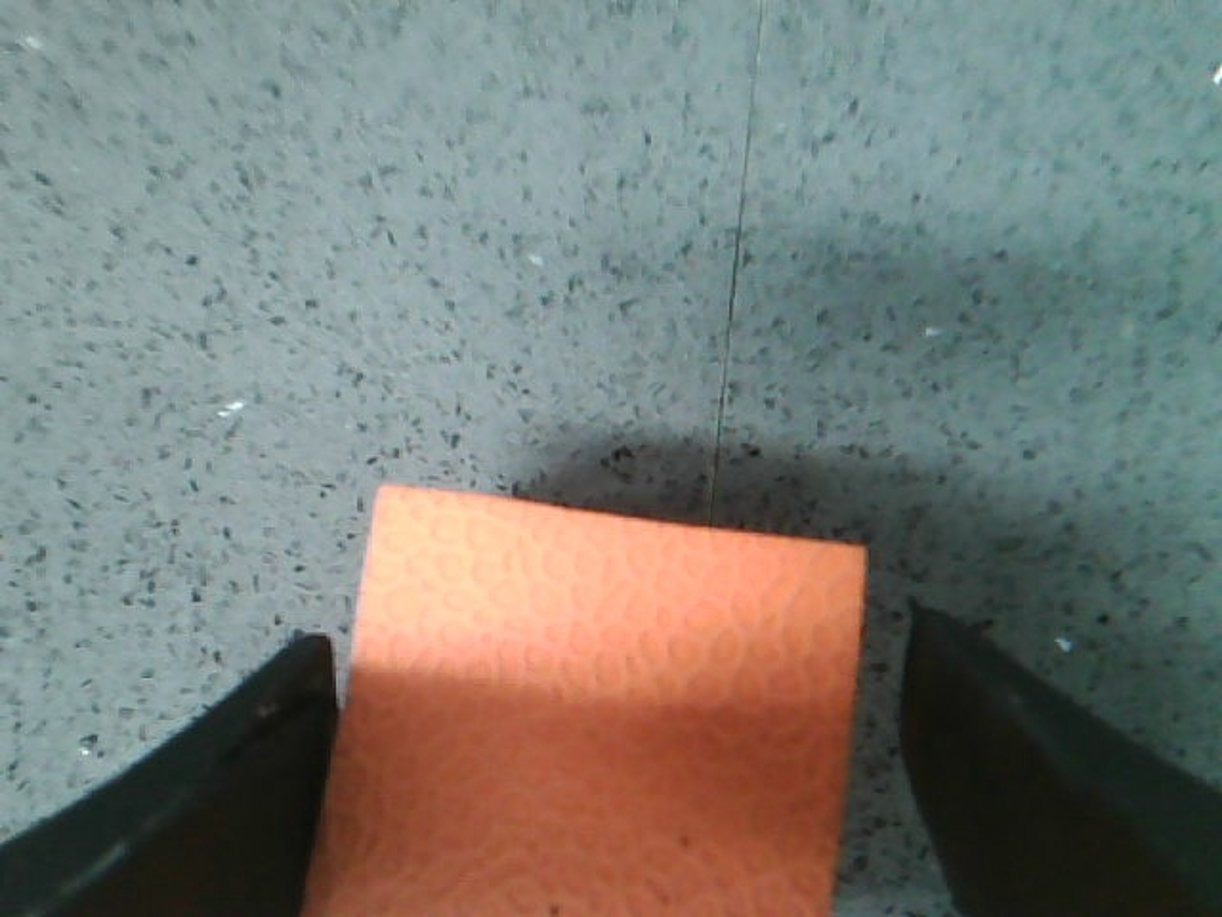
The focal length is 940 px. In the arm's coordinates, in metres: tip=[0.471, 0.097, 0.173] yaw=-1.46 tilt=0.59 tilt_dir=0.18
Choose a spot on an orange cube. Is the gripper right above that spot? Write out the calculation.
Orange cube: pixel (596, 711)
Going straight down, the gripper lands at: (629, 694)
Gap right in the picture ≈ -0.004 m
Gap up in the picture ≈ -0.002 m
Picture right, in the arm's axes = (cos(yaw), sin(yaw)) = (cos(-1.46), sin(-1.46)) = (0.111, -0.994)
Picture up, in the arm's axes = (-sin(yaw), cos(yaw)) = (0.994, 0.111)
Move = gap right × picture right + gap up × picture up = -0.004 × (0.111, -0.994) + (-0.002) × (0.994, 0.111) = (-0.002, 0.004) m
New position = tip + move = (0.471, 0.097) + (-0.002, 0.004) = (0.469, 0.101) m
Distance to move = √((-0.002)² + 0.004²) = 0.004 m
Lined up (within 0.02 m)? 0.004 < 0.02, so yes
